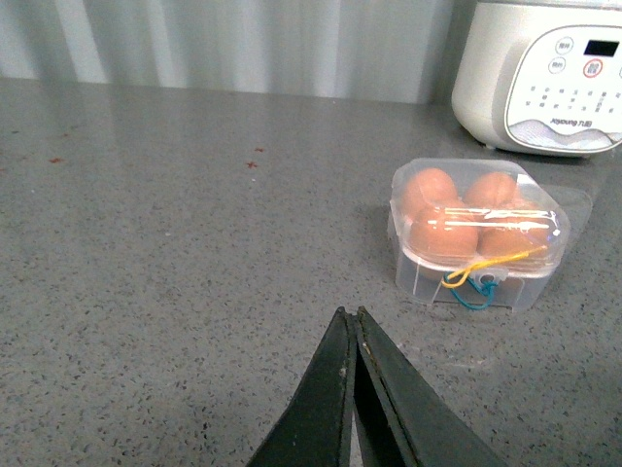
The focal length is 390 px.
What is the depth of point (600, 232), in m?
0.345
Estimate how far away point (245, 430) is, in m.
0.173
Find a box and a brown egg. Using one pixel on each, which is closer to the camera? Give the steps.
Box: pixel (478, 219), depth ≈ 23.4 cm
Brown egg: pixel (431, 187), depth ≈ 26.8 cm
Comparison: 23.4 < 26.8
Closer to the camera: box
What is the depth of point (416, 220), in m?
0.247
